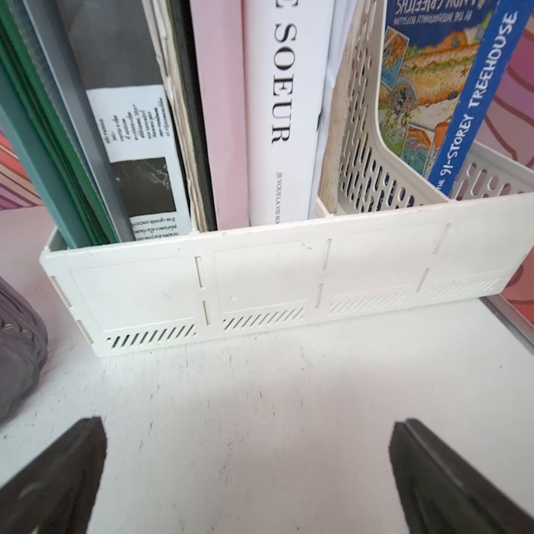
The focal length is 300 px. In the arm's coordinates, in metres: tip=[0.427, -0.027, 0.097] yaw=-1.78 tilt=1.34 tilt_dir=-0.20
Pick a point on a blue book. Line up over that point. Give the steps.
Blue book: at (450, 41)
Going straight down, the gripper lands at: (253, 516)
Offset right in the image ≈ 0.133 m
Offset up in the image ≈ 0.212 m
Image right, in the arm's axes = (cos(yaw), sin(yaw)) = (cos(-1.78), sin(-1.78)) = (-0.208, -0.978)
Image up, in the arm's axes = (-sin(yaw), cos(yaw)) = (0.978, -0.208)
Move = offset right × image right + offset up × image up = 0.133 × (-0.208, -0.978) + 0.212 × (0.978, -0.208) = (0.180, -0.174) m
New position = tip + move = (0.427, -0.027) + (0.180, -0.174) = (0.607, -0.201) m
Distance to move = √(0.180² + (-0.174)²) = 0.250 m
Lined up before the move (within 0.02 m)? 0.250 ≥ 0.02, so no
